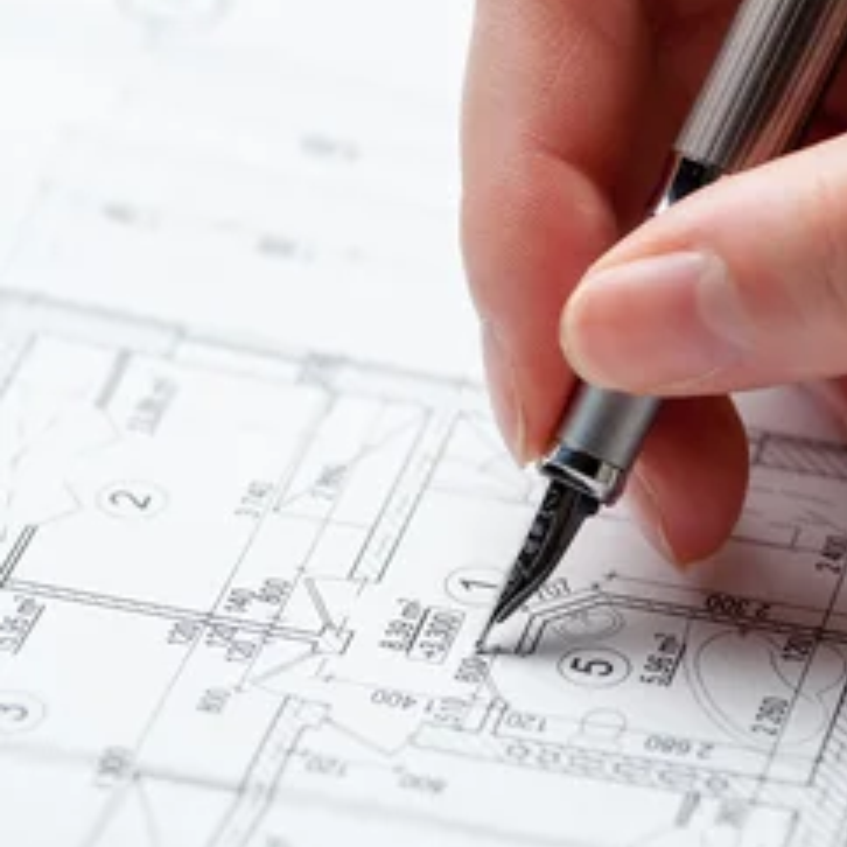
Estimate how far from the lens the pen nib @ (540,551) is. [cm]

38.6

